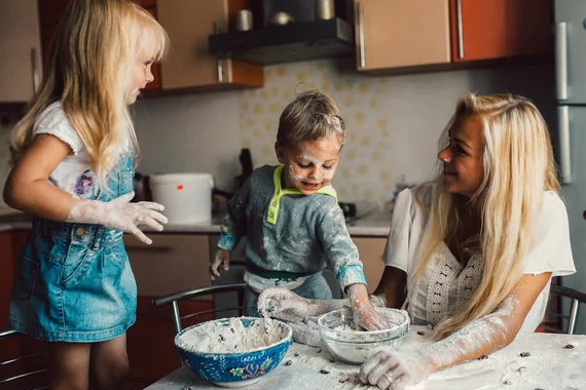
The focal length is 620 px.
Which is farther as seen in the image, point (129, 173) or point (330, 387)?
point (129, 173)

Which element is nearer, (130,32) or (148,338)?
(130,32)

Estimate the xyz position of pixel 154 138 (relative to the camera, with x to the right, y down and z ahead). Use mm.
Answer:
(-796, -329, 3553)

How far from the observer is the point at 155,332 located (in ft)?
9.53

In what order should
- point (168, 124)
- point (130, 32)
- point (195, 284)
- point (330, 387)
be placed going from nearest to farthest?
point (330, 387)
point (130, 32)
point (195, 284)
point (168, 124)

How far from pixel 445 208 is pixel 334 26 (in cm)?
132

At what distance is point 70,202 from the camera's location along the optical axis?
3.89ft

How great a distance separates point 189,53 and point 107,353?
186 cm

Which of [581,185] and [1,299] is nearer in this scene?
[581,185]

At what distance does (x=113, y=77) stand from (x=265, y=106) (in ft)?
6.47

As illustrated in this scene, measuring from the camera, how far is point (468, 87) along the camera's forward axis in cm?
284

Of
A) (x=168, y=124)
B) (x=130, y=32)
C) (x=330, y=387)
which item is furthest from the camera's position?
(x=168, y=124)

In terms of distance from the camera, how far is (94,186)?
53.7 inches

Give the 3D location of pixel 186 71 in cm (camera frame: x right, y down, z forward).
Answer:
(-52, -61, 302)

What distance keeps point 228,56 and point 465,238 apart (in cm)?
178

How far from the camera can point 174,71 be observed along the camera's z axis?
305cm

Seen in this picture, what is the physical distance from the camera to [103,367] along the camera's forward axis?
1.49m

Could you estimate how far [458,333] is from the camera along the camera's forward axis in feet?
3.64

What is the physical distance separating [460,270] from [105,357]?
86 centimetres

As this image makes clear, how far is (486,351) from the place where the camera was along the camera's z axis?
3.58 feet

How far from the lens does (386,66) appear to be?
103 inches

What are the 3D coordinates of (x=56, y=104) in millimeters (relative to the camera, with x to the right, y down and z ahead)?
(-499, -192, 1298)

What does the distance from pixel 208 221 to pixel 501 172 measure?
1786mm
